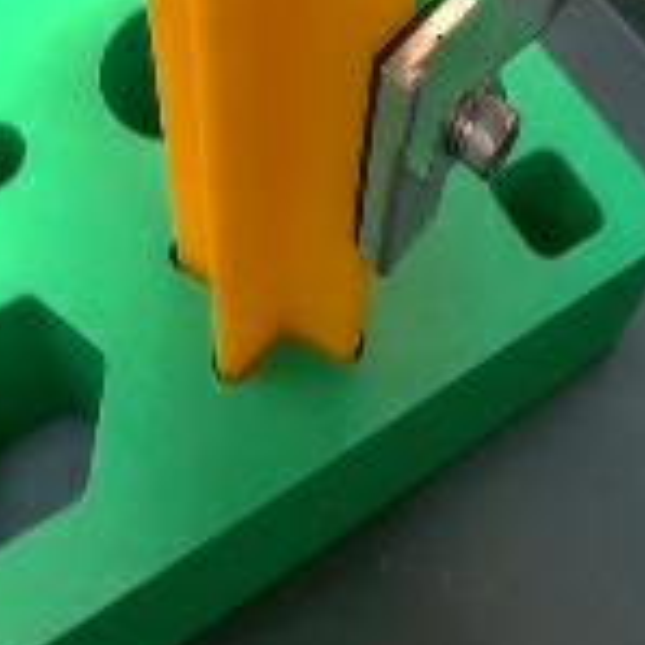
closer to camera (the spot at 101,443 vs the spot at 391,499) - the spot at 101,443
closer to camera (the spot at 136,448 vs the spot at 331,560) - the spot at 136,448
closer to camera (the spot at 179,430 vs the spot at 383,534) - the spot at 179,430
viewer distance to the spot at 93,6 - 223 millimeters
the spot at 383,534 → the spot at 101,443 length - 90 millimeters
